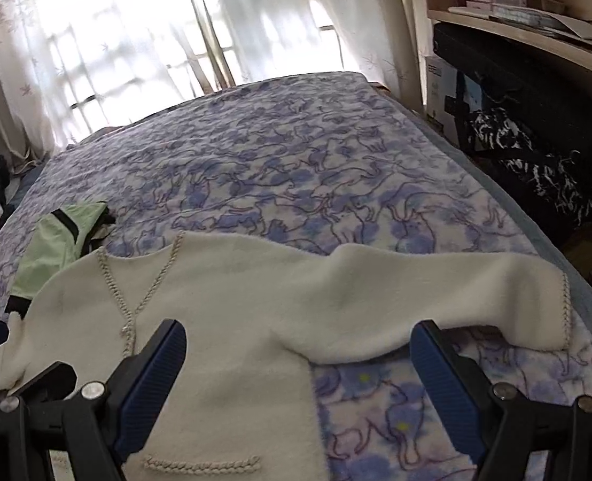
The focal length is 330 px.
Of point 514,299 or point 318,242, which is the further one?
point 318,242

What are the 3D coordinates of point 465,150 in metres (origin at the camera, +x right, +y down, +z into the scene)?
(0.569, -0.301, 0.969)

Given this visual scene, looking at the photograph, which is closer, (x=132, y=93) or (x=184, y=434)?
(x=184, y=434)

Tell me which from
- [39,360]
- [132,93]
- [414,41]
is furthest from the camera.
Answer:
[132,93]

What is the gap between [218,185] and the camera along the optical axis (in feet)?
2.349

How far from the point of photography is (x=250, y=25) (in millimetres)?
1117

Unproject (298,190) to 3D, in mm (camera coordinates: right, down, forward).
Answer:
(6, -99, 645)

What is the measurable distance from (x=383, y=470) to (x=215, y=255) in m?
0.414

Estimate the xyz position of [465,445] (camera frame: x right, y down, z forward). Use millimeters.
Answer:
(46, 57, 68)

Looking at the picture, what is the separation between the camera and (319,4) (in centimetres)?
109.7

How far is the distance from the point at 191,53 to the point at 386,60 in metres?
0.798

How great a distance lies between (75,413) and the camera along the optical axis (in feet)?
0.203

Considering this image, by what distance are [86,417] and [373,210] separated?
0.533 meters

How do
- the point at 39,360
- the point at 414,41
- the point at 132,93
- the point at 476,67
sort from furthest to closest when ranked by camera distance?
the point at 132,93, the point at 414,41, the point at 476,67, the point at 39,360

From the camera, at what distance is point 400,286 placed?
17.10 inches

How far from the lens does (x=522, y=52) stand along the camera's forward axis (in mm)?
688

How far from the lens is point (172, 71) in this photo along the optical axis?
1221 mm

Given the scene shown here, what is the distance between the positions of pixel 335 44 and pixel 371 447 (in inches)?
57.45

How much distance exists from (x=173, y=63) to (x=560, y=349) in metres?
1.530

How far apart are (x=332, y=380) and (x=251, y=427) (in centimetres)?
10.9

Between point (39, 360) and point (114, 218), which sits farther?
point (114, 218)

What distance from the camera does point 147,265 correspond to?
1.847 feet

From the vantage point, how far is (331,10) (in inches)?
42.22
